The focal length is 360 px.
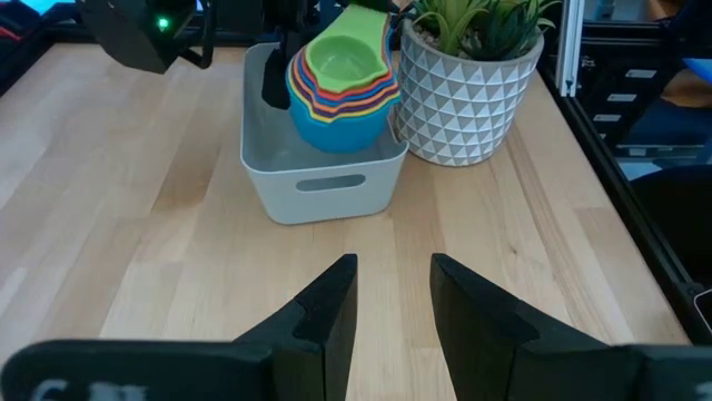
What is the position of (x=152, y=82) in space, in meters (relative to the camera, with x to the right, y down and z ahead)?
(-0.275, -0.162, 0.476)

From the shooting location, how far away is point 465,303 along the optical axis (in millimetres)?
78

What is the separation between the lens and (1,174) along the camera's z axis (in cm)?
37.0

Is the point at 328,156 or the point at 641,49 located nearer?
the point at 328,156

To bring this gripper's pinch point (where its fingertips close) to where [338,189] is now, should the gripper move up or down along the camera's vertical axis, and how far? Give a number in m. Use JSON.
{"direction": "up", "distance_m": 0.031}

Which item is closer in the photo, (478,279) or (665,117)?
(478,279)

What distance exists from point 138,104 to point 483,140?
0.42m

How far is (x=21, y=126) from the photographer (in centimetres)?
41.4

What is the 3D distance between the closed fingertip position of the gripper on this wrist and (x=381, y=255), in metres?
0.22

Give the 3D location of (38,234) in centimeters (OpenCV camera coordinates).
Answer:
(-29.5, 2.8, 32.8)

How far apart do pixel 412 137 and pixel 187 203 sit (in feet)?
0.79

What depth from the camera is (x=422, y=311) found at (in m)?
0.30

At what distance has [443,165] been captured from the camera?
0.40m

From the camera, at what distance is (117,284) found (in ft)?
0.99

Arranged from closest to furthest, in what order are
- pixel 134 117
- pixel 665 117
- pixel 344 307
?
1. pixel 344 307
2. pixel 134 117
3. pixel 665 117

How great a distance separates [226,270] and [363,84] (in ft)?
0.64

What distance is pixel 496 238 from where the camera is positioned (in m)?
0.34

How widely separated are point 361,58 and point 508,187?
8.27 inches

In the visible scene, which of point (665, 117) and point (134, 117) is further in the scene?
point (665, 117)

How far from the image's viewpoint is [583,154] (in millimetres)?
422

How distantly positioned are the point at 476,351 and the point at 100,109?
521 millimetres

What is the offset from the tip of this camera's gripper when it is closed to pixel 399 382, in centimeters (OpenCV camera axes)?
(2.0, 11.1, 15.2)

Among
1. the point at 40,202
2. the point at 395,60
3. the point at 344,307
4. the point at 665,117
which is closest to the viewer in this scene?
the point at 344,307

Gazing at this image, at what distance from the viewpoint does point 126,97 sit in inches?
17.93

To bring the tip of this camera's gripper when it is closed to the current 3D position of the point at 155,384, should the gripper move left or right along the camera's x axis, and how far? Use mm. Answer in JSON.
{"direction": "left", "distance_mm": 31}

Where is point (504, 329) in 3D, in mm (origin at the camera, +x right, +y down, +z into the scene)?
(25, 22, 63)

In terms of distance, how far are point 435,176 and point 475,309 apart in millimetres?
328
